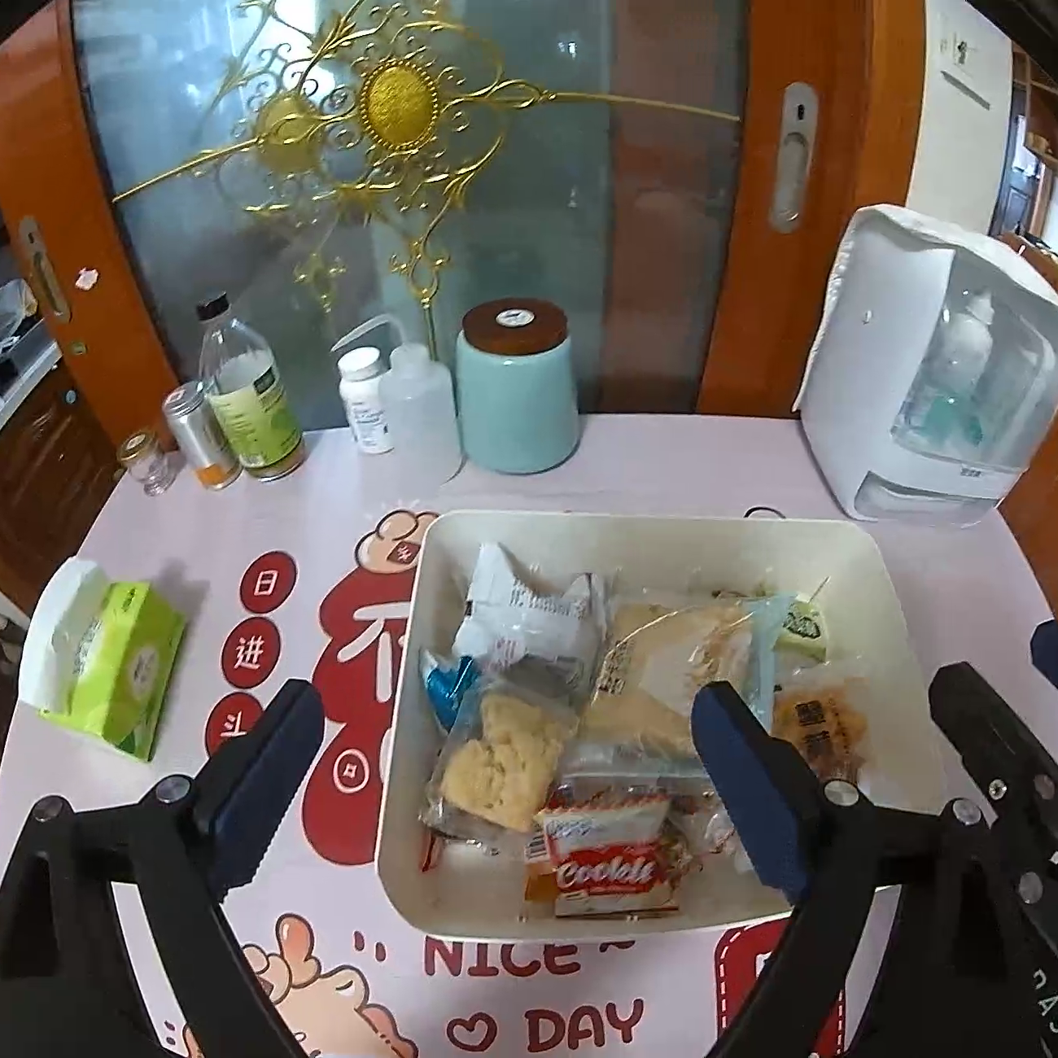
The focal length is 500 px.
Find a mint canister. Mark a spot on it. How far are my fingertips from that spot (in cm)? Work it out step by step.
Where the fingertips would meet: pixel (500, 682), depth ≈ 13.1 cm
Mint canister: pixel (516, 395), depth ≈ 38.8 cm
Ahead = object depth − fingertip depth = 38.8 − 13.1 = 25.7 cm
Right of the fingertips ≈ 1.2 cm
Down from the fingertips ≈ -16.0 cm
Total distance = √(ahead² + right² + down²) = √(25.7² + 1.2² + (-16.0)²) = 30.3 cm
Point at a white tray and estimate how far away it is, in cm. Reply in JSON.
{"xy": [471, 898], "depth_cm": 24.5}
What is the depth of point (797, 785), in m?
0.07
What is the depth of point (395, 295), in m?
0.44
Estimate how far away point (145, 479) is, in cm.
46.4
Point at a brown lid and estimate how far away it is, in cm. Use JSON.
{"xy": [512, 325], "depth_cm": 37.3}
